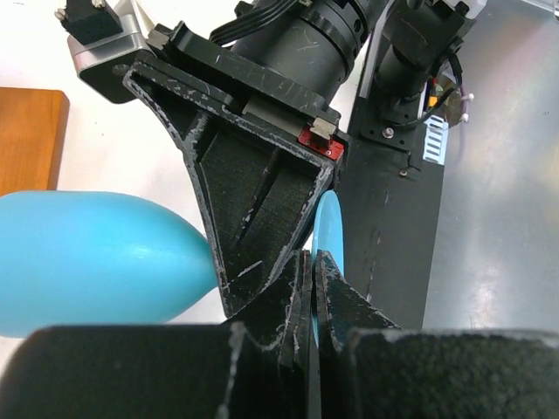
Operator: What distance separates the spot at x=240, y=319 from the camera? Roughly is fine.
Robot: 3 inches
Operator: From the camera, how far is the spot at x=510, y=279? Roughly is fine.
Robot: 17 inches
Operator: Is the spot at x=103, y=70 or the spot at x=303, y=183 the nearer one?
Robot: The spot at x=303, y=183
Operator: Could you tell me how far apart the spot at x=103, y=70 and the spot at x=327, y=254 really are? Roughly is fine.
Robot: 6 inches
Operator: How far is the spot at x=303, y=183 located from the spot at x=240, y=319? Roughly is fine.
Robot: 4 inches
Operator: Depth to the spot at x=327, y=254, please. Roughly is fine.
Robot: 5 inches
